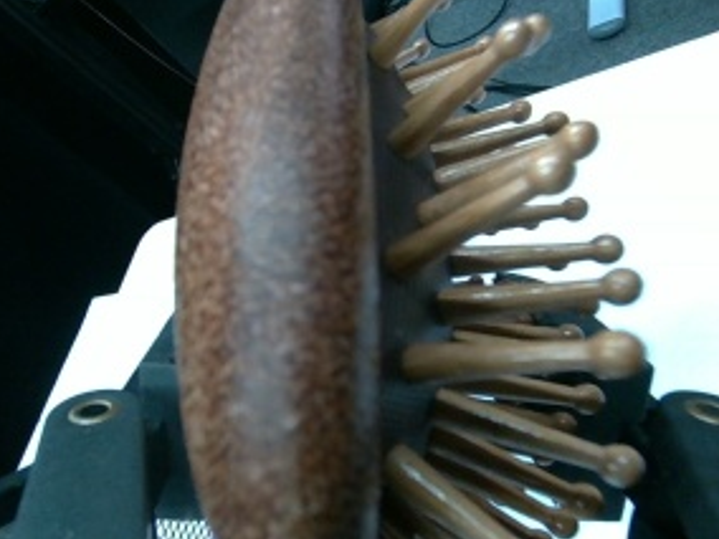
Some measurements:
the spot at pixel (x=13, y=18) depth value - 1.11m
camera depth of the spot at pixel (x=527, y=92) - 1.24m
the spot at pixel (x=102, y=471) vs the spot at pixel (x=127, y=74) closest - the spot at pixel (x=102, y=471)
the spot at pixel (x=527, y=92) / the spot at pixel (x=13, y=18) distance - 1.11m
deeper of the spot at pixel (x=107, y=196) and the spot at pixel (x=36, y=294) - the spot at pixel (x=107, y=196)
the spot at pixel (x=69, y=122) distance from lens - 1.32m
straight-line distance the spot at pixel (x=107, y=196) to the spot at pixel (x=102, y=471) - 1.54m
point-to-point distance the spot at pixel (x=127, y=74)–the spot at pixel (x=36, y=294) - 0.57m
